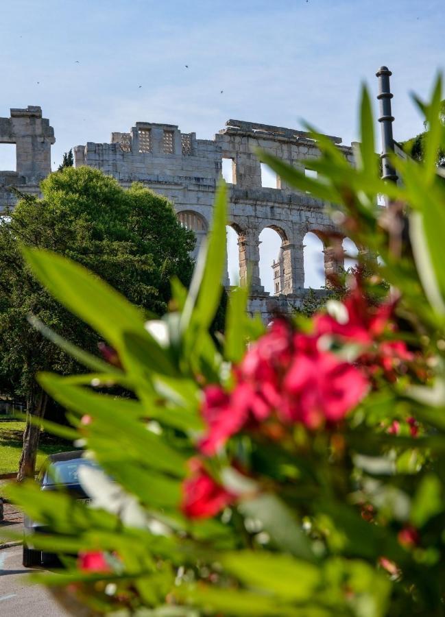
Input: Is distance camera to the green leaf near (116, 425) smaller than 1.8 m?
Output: yes
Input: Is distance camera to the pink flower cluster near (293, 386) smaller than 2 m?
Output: yes
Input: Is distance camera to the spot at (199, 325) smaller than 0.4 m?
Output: no
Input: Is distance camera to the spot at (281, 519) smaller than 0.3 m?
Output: no
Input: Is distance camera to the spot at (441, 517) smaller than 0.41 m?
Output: no
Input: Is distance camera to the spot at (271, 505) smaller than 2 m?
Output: yes
